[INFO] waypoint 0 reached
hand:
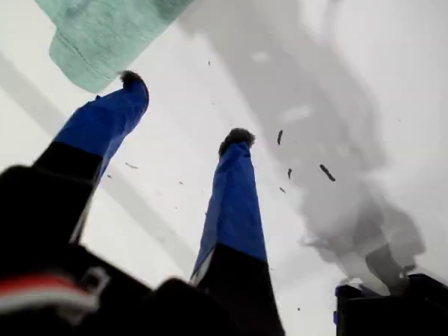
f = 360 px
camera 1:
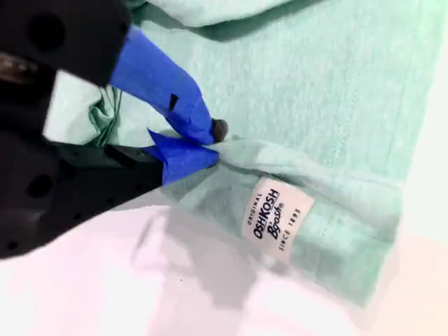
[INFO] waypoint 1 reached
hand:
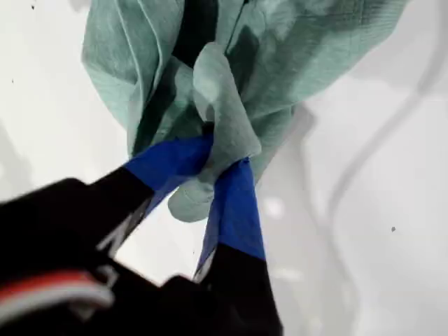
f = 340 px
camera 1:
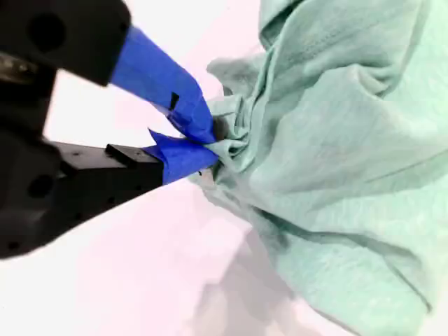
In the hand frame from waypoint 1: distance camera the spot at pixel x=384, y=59 7.8 inches, roughly.
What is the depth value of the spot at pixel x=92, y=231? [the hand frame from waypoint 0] Its depth is about 15.2 inches.
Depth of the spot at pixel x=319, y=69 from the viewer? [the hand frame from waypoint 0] Roughly 7.9 inches from the viewpoint.
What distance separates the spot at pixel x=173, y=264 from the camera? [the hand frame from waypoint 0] It's about 14.7 inches away.
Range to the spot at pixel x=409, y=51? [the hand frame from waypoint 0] 7.1 inches from the camera.
